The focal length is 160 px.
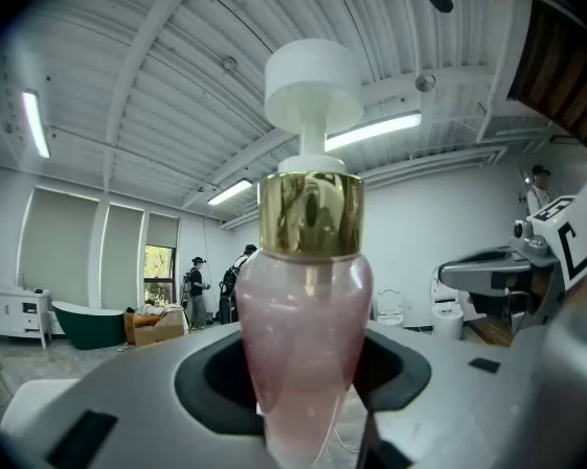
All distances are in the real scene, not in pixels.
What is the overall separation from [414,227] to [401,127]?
1.519 metres

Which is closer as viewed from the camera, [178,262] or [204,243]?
[178,262]

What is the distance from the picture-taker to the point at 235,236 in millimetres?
4221

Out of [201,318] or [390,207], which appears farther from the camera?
[201,318]

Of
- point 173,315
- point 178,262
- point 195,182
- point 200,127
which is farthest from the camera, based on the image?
point 178,262

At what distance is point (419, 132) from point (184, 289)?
5022 mm

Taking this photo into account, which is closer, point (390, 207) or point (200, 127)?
point (200, 127)

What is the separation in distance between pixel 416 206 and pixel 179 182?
4.088 metres

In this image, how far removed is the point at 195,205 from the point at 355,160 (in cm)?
342.7

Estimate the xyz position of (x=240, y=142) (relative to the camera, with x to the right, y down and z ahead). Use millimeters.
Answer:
(-708, -1222, 1891)

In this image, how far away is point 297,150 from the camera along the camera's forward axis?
213.5cm

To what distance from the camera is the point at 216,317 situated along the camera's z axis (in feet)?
10.828

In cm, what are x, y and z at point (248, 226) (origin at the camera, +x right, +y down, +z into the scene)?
(-116.3, -22.2, 401.0)

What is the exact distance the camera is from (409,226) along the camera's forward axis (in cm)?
215.1

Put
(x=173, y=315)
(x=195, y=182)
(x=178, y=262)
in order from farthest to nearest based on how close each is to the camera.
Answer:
(x=178, y=262), (x=195, y=182), (x=173, y=315)

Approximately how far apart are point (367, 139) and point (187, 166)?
8.887ft

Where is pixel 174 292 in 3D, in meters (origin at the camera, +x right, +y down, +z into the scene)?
(-2.675, 1.274, 2.928)

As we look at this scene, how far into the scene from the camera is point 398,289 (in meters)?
1.909

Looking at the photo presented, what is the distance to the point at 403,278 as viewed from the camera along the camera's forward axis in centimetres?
206.7

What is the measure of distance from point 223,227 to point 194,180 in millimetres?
1555

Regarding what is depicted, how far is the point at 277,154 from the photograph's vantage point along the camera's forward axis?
7.122 ft

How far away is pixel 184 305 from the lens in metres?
2.790

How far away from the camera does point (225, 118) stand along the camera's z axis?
4.902ft
